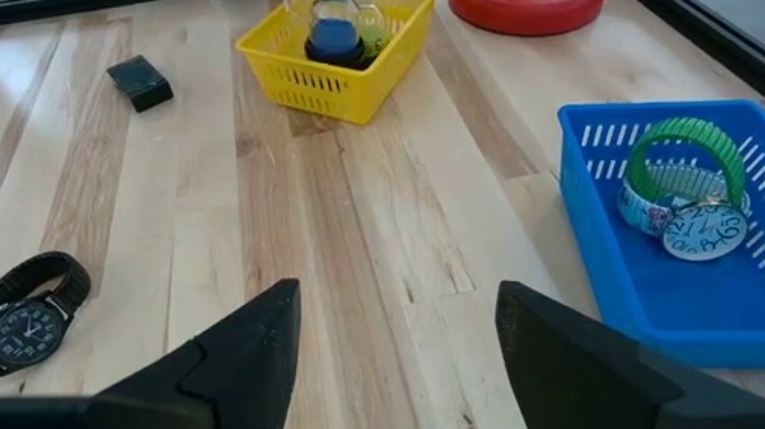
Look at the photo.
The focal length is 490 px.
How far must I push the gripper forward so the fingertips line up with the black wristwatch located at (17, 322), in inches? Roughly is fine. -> 5 in
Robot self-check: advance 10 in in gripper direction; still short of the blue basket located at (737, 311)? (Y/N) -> N
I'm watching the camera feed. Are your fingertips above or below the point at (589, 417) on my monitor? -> above
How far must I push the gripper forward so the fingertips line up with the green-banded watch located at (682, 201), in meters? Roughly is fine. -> 0.17 m
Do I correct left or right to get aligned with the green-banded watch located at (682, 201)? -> right
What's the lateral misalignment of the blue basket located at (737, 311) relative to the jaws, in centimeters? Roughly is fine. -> 19 cm to the right
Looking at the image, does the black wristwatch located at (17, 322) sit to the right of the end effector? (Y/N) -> N
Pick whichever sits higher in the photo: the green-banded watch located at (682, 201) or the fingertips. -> the green-banded watch located at (682, 201)
